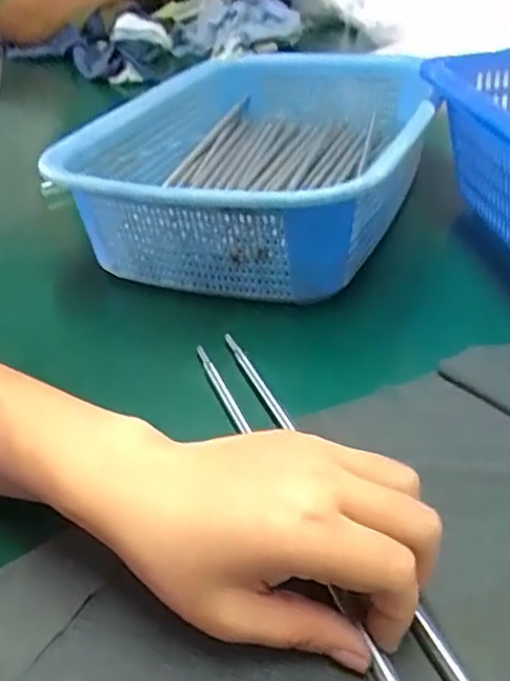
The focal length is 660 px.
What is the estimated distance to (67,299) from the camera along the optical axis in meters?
1.168

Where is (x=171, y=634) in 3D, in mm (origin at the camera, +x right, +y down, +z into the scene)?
(-33, 117, 255)

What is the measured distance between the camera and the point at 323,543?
214 mm

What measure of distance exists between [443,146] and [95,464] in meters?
0.370

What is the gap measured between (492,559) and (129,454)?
0.519 ft

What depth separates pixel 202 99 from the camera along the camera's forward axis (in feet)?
2.079

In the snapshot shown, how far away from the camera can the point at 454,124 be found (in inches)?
17.58

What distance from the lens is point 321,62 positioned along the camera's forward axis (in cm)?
60.7

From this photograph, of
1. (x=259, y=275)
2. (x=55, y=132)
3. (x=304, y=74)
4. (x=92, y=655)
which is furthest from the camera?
(x=55, y=132)

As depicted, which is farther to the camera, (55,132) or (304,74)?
(55,132)

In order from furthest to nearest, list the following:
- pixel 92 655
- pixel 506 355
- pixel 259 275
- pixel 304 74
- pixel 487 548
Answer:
1. pixel 304 74
2. pixel 259 275
3. pixel 506 355
4. pixel 487 548
5. pixel 92 655

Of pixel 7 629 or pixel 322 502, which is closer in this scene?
pixel 322 502

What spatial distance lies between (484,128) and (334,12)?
0.598m

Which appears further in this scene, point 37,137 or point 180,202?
point 37,137

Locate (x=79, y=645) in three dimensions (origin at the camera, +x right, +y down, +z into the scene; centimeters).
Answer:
(-6.9, 11.9, 25.1)

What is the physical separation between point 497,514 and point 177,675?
6.10 inches

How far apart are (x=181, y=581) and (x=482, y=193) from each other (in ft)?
1.241

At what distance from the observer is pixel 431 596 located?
10.24 inches

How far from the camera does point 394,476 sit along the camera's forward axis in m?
0.238

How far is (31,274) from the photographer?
1.175m

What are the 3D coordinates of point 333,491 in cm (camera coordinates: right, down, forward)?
(2.7, 5.3, 22.6)

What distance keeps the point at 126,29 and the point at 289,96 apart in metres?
0.407

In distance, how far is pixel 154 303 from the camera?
109.1 centimetres
